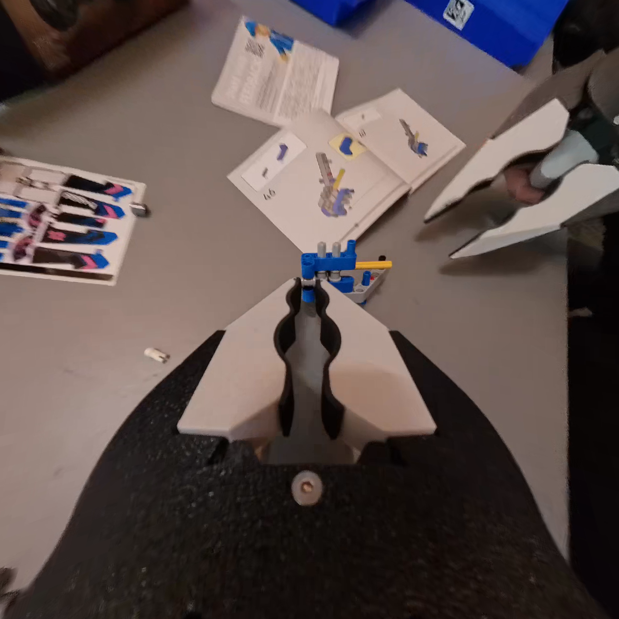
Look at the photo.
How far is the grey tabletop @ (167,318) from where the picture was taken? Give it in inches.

~6.1 inches

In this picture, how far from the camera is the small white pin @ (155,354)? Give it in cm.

~14.1 centimetres

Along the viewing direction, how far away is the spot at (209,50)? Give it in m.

~0.249 metres

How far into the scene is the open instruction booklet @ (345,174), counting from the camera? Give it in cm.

~20.5 centimetres

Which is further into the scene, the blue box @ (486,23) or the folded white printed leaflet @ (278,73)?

the blue box

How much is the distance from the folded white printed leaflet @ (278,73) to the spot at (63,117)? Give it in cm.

~18.5 centimetres

